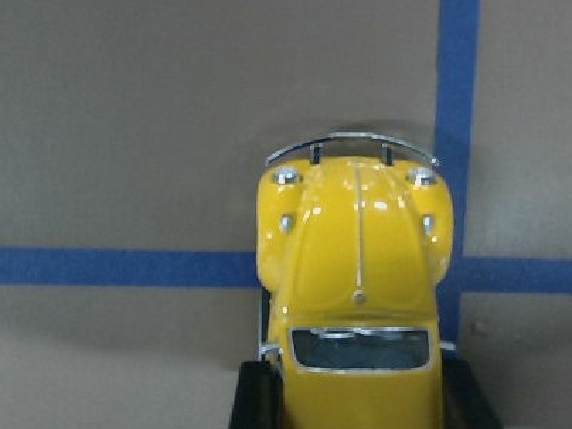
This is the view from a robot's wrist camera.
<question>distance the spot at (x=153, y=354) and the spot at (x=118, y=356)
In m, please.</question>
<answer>0.01</answer>
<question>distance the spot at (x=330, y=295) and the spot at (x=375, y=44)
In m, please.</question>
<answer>0.07</answer>
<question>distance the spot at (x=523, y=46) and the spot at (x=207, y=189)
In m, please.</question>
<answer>0.09</answer>
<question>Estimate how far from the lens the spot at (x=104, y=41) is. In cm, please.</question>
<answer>17</answer>
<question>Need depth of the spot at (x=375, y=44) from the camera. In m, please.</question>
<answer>0.17</answer>
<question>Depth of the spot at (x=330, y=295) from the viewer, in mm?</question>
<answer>143</answer>
